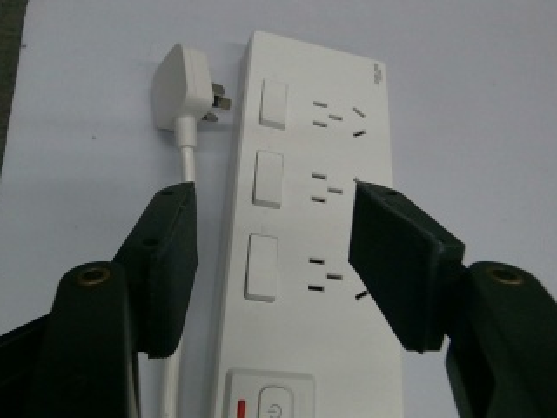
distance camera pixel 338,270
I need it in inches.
About 7.1 in.

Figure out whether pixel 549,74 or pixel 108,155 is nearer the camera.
Pretty sure it's pixel 108,155.

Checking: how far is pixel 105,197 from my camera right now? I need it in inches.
Estimated at 7.2 in.

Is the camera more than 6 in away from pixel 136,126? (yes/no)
Yes

